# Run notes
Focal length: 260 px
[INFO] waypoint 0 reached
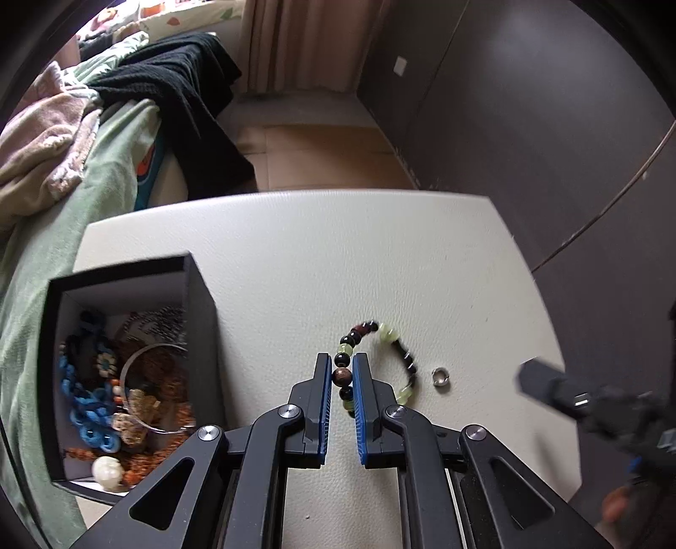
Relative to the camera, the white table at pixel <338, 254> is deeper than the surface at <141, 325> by 56 mm.
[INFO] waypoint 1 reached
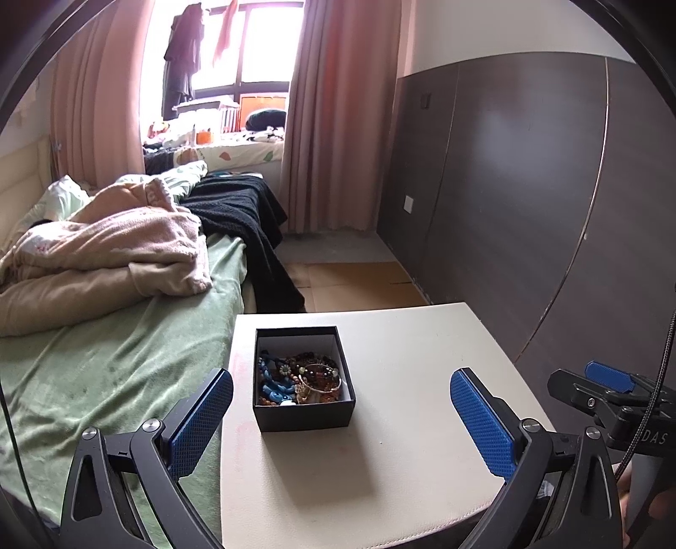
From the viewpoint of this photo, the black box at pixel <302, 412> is 237 mm away.
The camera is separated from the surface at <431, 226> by 1172 mm.
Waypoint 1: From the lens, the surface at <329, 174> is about 1515 mm away.
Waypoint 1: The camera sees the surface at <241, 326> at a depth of 388 mm.
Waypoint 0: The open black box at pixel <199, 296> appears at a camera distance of 113 mm.
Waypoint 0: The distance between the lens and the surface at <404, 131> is 916 mm.
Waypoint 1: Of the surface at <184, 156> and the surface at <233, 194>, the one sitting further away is the surface at <184, 156>.
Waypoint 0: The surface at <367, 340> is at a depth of 164 mm.
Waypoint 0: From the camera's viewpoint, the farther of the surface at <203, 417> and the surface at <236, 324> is the surface at <236, 324>.
